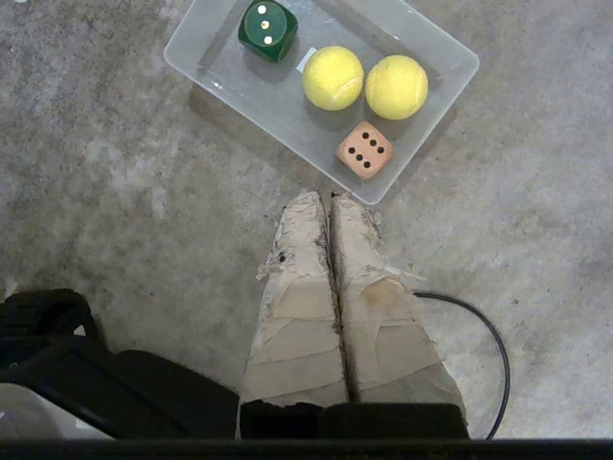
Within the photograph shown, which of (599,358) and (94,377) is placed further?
(599,358)

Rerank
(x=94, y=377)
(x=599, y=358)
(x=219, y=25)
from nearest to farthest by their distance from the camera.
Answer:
(x=94, y=377), (x=219, y=25), (x=599, y=358)

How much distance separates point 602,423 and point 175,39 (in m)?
0.72

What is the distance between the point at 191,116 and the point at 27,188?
0.23 m

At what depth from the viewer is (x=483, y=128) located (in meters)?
0.49

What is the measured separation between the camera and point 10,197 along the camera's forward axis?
509 millimetres

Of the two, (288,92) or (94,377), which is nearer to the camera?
(94,377)

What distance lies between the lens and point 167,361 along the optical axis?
542 millimetres

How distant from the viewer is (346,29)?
1.552ft

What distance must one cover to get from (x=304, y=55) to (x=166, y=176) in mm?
221

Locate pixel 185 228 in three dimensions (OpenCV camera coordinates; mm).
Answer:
(-155, -2, 515)

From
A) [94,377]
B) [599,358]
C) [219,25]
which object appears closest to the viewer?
[94,377]

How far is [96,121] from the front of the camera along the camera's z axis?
49.3 cm

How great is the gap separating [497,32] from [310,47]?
21.3 centimetres

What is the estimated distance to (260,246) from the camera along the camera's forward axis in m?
0.52

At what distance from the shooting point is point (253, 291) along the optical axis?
530 mm

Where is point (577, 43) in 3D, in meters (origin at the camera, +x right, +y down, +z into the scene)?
(0.306, -0.212, 0.475)

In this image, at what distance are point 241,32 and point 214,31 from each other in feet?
0.21

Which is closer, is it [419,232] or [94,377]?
[94,377]

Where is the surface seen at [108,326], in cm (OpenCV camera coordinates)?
(-26.8, 13.0, 53.9)

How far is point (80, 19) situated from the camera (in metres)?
0.47

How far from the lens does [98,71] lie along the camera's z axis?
0.48 metres

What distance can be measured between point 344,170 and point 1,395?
0.39 metres
